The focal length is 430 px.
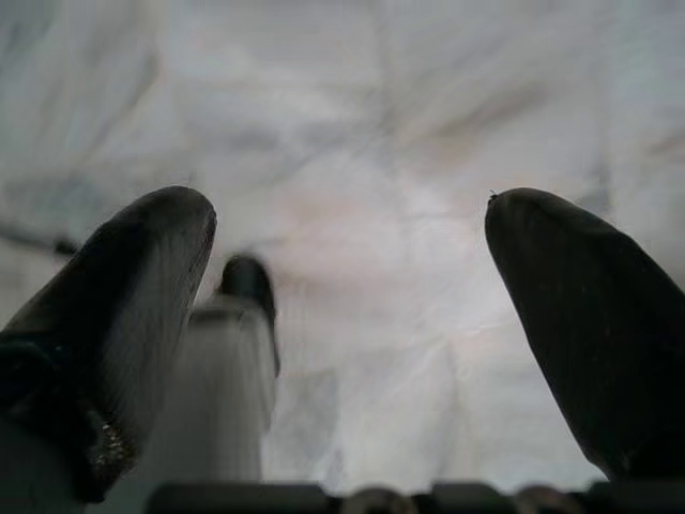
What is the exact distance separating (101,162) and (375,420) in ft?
1.717

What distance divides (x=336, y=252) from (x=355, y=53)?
266 millimetres

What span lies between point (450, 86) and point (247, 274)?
37.3 centimetres

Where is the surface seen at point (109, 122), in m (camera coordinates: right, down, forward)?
(-0.309, -0.171, 0.575)

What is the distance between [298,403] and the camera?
623 mm

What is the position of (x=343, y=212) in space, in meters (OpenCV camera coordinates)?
(0.001, -0.053, 0.594)

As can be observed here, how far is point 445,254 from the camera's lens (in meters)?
0.603

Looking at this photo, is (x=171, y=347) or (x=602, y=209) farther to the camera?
(x=602, y=209)

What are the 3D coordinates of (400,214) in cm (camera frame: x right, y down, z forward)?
(8.1, -5.0, 59.7)

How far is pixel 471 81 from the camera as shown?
23.02 inches

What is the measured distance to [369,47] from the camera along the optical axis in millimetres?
573

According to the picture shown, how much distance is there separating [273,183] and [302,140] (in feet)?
0.227

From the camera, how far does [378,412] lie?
2.057 feet

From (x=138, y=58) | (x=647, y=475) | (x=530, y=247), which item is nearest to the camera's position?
(x=647, y=475)

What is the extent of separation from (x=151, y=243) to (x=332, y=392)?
0.587 m

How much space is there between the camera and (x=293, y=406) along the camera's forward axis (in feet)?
2.047

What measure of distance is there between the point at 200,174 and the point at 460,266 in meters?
0.378

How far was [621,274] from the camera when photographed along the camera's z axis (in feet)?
0.214

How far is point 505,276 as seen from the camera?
9.6 centimetres

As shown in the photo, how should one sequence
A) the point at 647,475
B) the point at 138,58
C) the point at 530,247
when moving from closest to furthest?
the point at 647,475, the point at 530,247, the point at 138,58

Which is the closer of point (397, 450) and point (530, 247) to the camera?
point (530, 247)

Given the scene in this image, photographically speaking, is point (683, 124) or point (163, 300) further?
point (683, 124)

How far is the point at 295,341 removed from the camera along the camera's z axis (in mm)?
611
